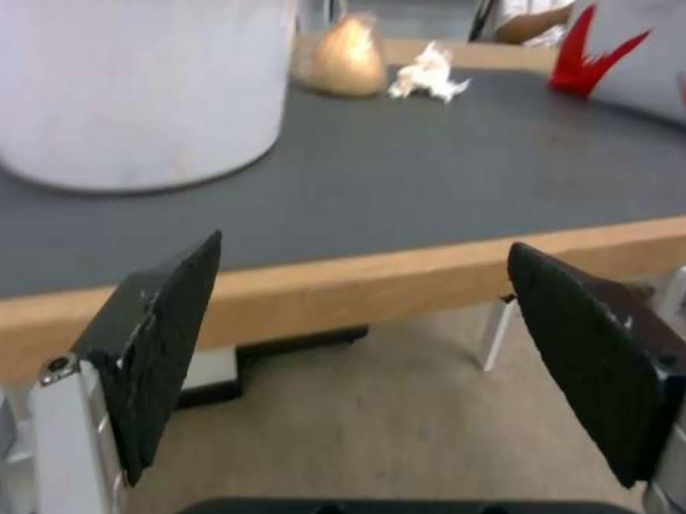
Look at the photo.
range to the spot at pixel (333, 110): 35.3 cm
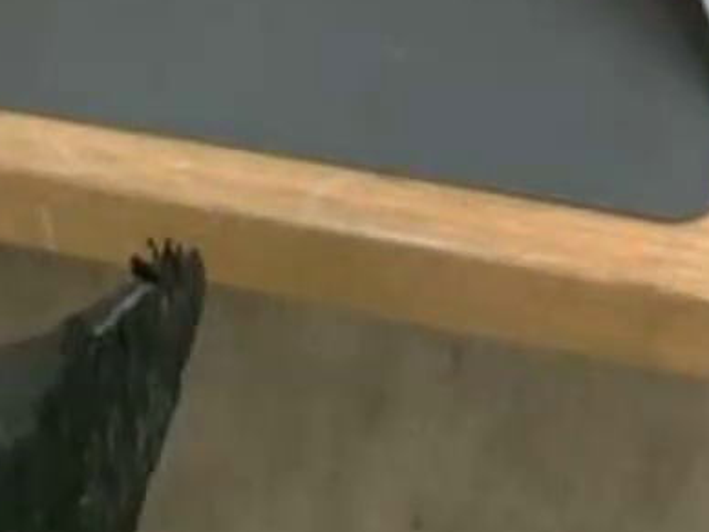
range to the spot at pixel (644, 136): 24.7 cm
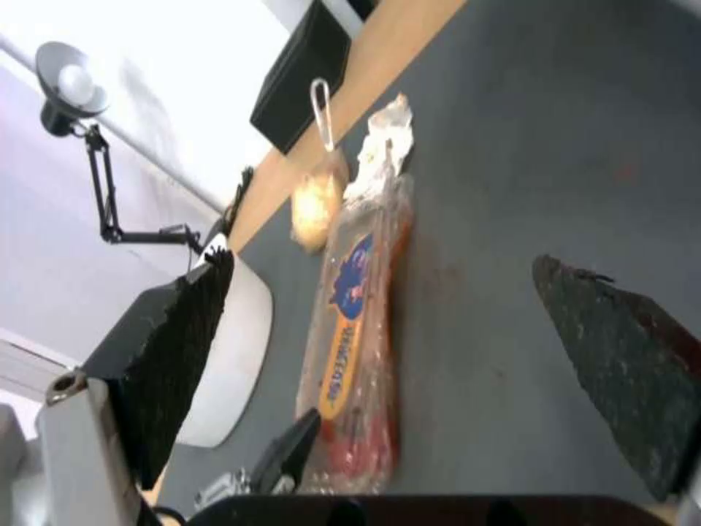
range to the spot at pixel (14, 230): 86.3 cm
